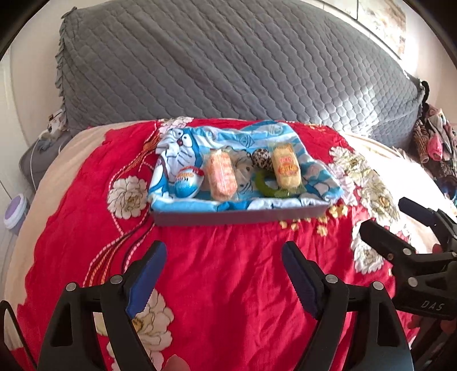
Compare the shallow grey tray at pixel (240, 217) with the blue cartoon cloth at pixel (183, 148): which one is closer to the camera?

the shallow grey tray

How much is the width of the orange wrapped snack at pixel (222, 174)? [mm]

45 mm

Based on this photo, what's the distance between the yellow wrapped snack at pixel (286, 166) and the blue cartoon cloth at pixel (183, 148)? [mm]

223 mm

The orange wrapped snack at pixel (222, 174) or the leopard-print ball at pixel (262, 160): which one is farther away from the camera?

the leopard-print ball

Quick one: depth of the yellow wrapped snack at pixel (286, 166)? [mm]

280 mm

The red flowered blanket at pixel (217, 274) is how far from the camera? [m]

0.22 m

